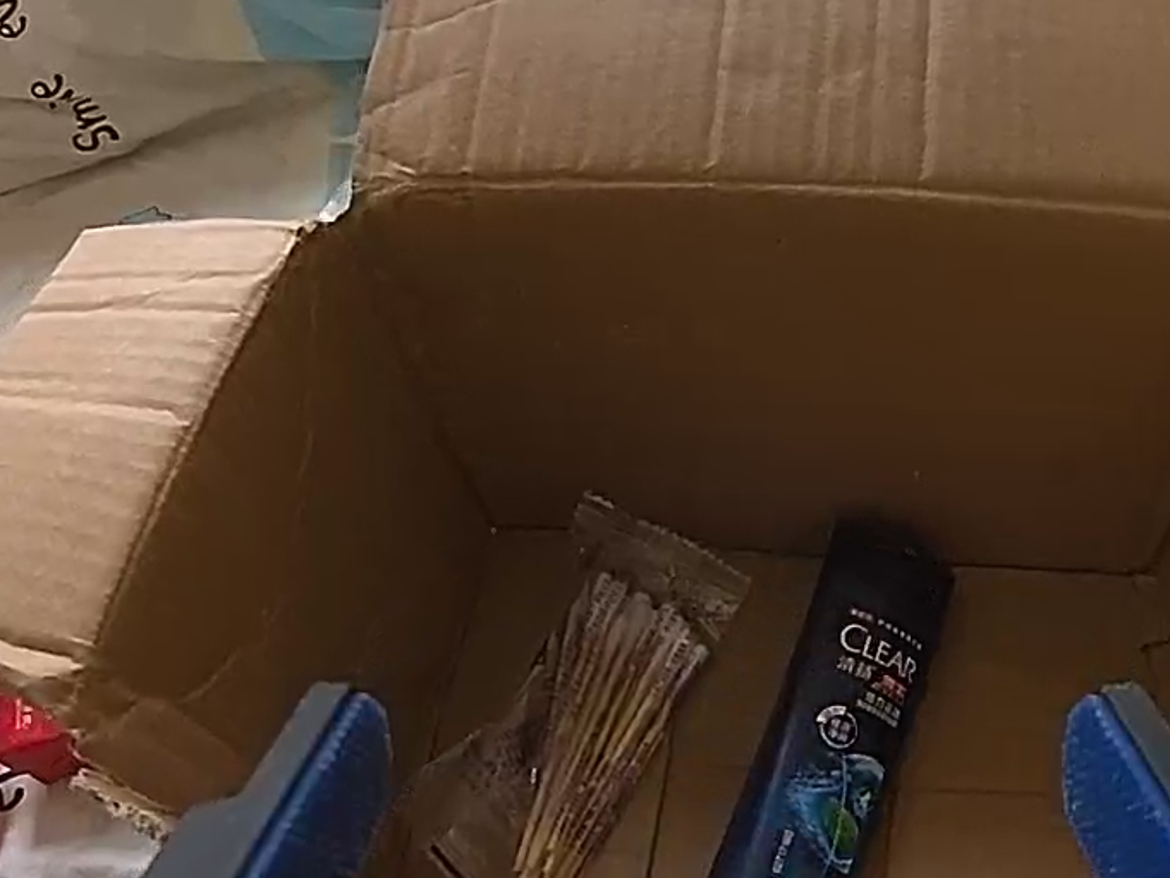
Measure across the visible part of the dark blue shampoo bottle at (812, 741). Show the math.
Physical size: about 4.0 cm
Edge pixels: (767, 724), (896, 772)
Apparent size = sqrt((896 - 767)^2 + (772 - 724)^2) = 138 px
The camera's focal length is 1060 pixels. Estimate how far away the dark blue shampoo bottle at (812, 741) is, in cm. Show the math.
Distance = focal length * physical size / apparent size = 1060 * 4.0 / 138 = 30.7 cm
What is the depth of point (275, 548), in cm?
24.5
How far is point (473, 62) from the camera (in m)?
0.26
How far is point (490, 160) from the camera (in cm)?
25.4
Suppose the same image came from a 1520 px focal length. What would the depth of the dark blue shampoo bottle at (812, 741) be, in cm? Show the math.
Distance = focal length * physical size / apparent size = 1520 * 4.0 / 138 = 44.1 cm
